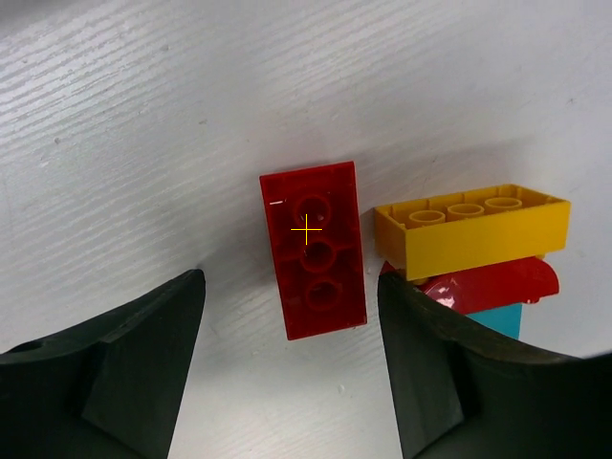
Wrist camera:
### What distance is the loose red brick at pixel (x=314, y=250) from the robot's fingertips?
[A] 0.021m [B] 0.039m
[A] 0.021m

